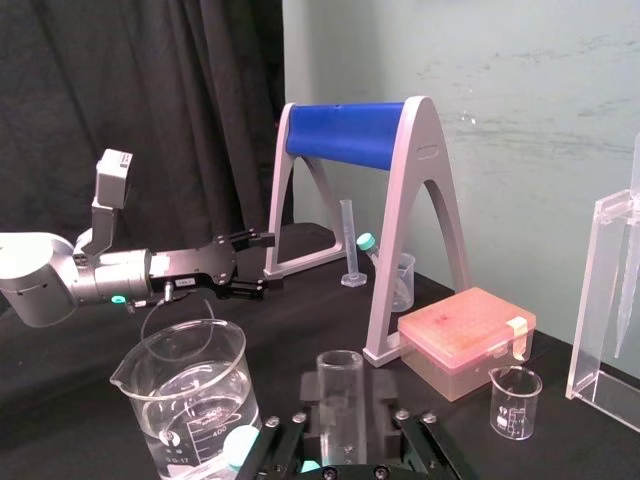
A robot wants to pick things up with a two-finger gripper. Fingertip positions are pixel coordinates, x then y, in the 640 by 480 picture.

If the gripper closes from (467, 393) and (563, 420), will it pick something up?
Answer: Yes

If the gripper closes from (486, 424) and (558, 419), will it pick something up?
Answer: Yes

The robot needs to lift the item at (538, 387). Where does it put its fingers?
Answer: [[475, 398], [553, 416]]

